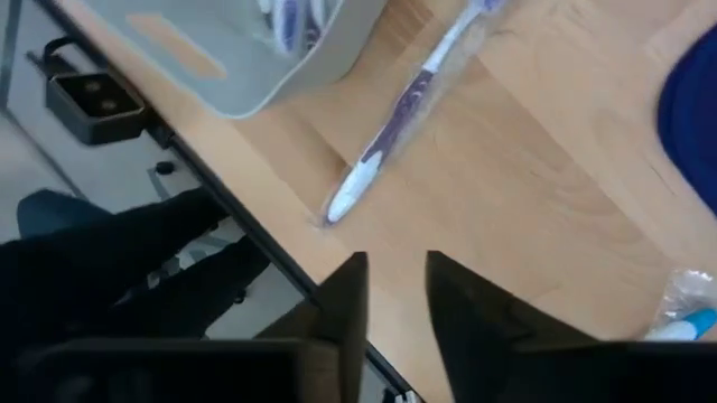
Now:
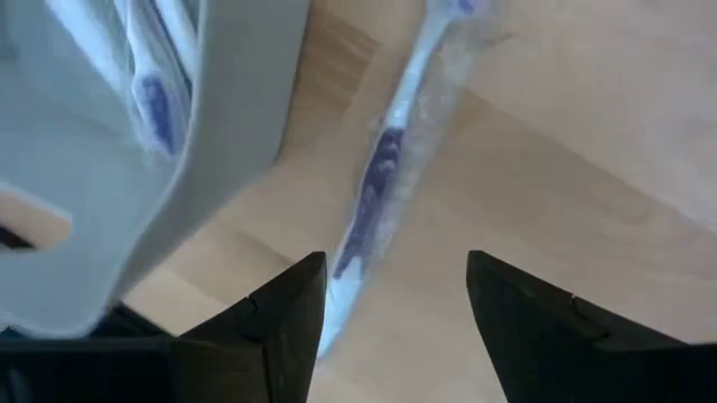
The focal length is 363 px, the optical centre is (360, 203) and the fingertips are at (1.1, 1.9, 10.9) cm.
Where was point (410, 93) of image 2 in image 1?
[444, 50]
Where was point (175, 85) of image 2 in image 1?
[302, 5]
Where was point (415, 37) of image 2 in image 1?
[456, 17]
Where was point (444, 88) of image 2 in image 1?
[463, 54]
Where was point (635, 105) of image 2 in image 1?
[572, 93]
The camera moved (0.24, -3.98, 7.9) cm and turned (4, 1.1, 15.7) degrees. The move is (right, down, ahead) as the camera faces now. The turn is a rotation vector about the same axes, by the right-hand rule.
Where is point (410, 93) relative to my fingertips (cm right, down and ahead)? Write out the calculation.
Match in image 1: (444, 50)
Lens distortion: small
With the camera's turn undone = (444, 50) rotated by (-4, -1.1, -15.7) degrees = (395, 64)
Parallax in y = 64 - 93 = -29 px
Pixels from centre = 64 - 203 = -139 px
Depth = (focal length · move down - pixels from centre · move ahead) / parallax = (363 · (-3.98) - (-139) · 7.9) / (-29) = (-1444.74 - (-1098.1)) / (-29) = -346.64 / (-29) = 12.0 cm
Right of the camera = (x - centre x) · depth / focal length = (410 - 360) · 12.0 / 363 = 1.7 cm
Down from the camera = (y - centre y) · depth / focal length = (93 - 203) · 12.0 / 363 = -3.6 cm
Offset = (right, down, depth) - fingertips = (1.7, -3.6, 12.0) - (1.1, 1.9, 10.9) = (0.6, -5.5, 1.1) cm
If I closed now, would that point be between the fingertips? no
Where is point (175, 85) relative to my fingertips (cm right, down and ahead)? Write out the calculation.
Match in image 1: (302, 5)
Lens distortion: small
With the camera's turn undone = (302, 5) rotated by (-4, -1.1, -15.7) degrees = (250, 59)
Parallax in x = 250 - 175 = 75 px
Pixels from centre = 250 - 360 = -110 px
Depth = (focal length · move right - pixels from centre · move ahead) / parallax = (363 · 0.24 - (-110) · 7.9) / 75 = (87.12 - (-869)) / 75 = 956.12 / 75 = 12.7 cm
Right of the camera = (x - centre x) · depth / focal length = (175 - 360) · 12.7 / 363 = -6.5 cm
Down from the camera = (y - centre y) · depth / focal length = (85 - 203) · 12.7 / 363 = -4.1 cm
Offset = (right, down, depth) - fingertips = (-6.5, -4.1, 12.7) - (1.1, 1.9, 10.9) = (-7.6, -6.0, 1.8) cm
If I closed now, would that point be between the fingertips? no
